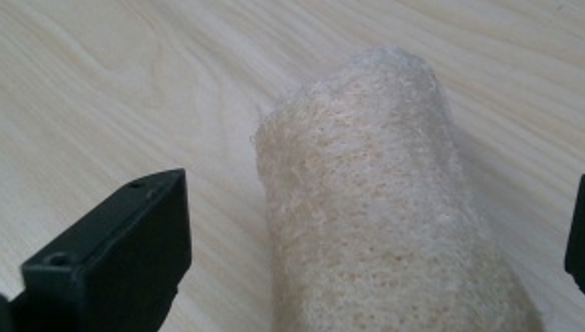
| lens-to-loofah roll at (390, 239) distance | 8.8 cm. |
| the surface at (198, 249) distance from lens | 15.6 cm. |
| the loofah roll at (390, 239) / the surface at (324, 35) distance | 13.2 cm. |
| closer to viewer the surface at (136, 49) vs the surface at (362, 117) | The surface at (362, 117). |
